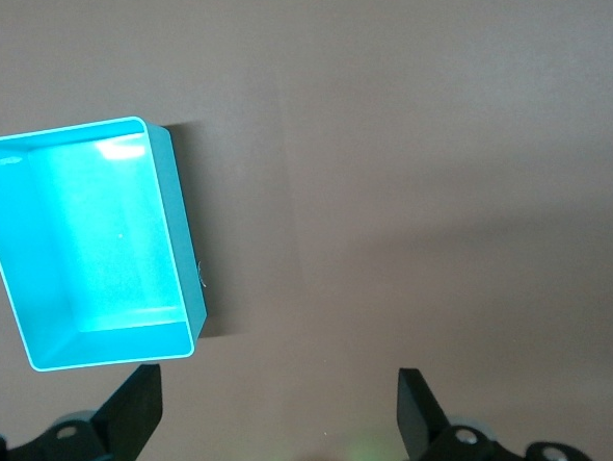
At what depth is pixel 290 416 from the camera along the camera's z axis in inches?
26.67

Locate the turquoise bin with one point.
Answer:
(178, 234)

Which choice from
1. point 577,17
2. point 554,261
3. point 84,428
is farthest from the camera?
point 554,261

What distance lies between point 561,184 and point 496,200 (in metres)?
0.10

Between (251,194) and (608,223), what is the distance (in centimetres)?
52.8

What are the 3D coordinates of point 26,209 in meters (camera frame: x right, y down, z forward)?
(-0.411, -0.030, 0.586)

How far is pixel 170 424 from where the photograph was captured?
2.265ft

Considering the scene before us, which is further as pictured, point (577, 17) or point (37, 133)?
point (577, 17)

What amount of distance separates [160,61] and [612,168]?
2.163 ft

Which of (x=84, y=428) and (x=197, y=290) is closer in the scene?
(x=84, y=428)

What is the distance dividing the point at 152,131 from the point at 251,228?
19.3cm

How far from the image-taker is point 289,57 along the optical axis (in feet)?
1.83

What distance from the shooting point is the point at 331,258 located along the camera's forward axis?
61.7 cm

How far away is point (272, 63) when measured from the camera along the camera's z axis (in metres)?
0.56

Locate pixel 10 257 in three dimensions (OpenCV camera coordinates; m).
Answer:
(-0.408, 0.037, 0.550)

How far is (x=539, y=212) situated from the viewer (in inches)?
23.25

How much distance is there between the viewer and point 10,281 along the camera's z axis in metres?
0.55

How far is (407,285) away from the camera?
621 mm
